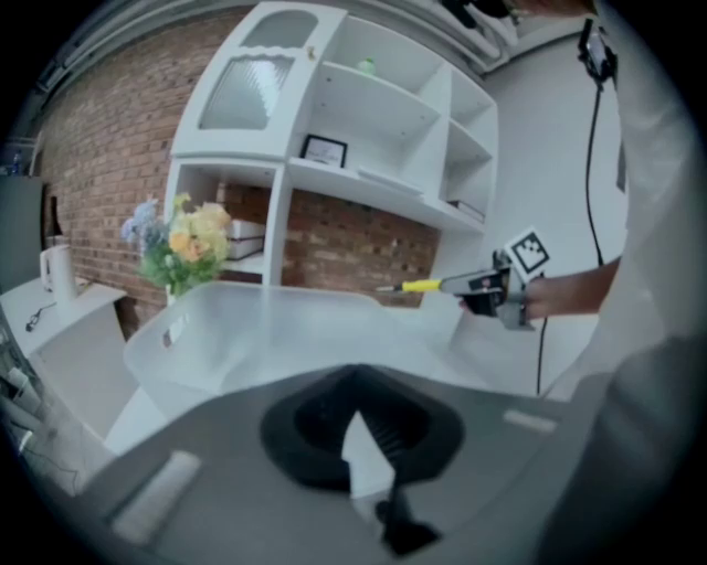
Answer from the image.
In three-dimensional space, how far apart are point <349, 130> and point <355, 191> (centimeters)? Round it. ~31 centimeters.
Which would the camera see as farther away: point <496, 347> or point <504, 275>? Point <496, 347>.
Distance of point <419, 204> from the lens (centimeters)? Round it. ~45 centimeters.
